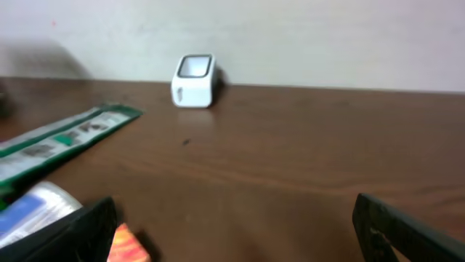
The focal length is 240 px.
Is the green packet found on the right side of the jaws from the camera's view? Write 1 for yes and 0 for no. 0
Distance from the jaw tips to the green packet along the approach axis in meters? 0.268 metres
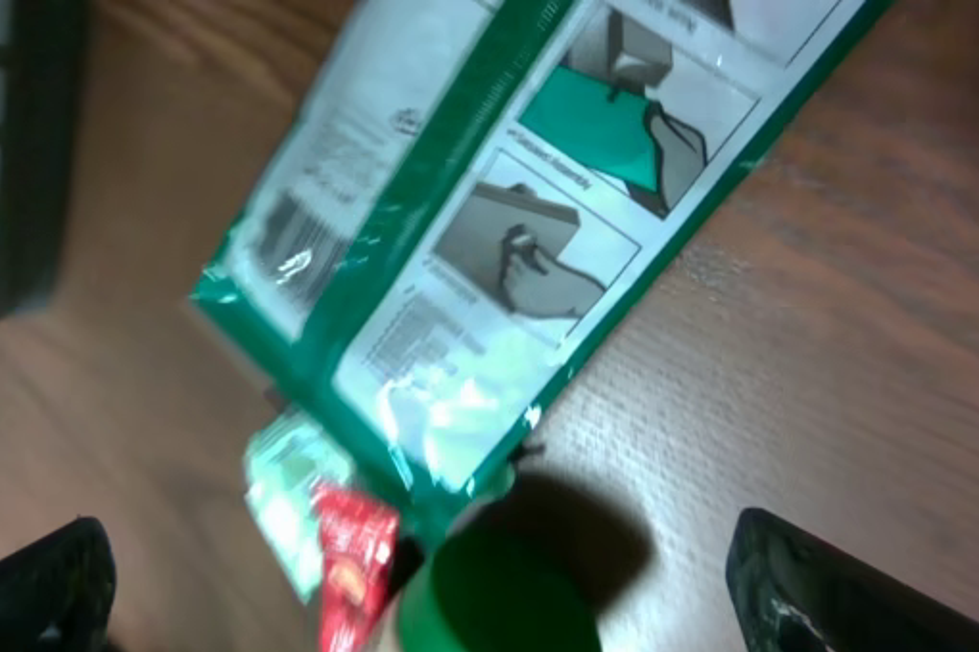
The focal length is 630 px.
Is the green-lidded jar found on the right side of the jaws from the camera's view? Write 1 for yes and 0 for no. 1
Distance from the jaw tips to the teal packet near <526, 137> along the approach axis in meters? 0.119 metres
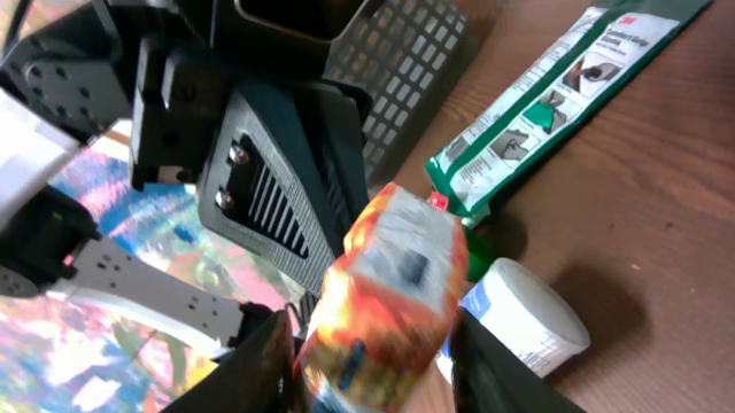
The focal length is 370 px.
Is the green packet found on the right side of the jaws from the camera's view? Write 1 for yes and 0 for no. 1
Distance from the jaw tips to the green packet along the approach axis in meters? 0.315 metres
